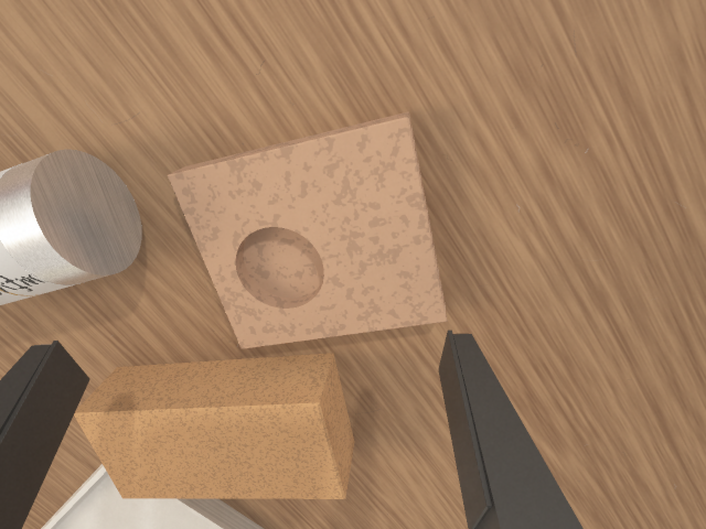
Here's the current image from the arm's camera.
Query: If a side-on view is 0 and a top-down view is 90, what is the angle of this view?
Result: 63 degrees.
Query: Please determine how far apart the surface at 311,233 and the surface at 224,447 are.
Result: 0.095m.
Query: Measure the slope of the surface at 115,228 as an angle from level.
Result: 90 degrees.
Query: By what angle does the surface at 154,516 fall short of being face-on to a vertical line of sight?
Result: 0 degrees.
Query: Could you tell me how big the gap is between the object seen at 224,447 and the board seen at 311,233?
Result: 0.013m.
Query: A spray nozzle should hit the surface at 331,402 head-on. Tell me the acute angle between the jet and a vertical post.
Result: 90 degrees.
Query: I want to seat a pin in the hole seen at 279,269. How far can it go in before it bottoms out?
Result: 0.008m.
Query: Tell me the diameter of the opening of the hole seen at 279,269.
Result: 0.032m.
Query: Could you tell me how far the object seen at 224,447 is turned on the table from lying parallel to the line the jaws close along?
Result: 9 degrees.
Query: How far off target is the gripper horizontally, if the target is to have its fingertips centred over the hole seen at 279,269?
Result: 0.011m.
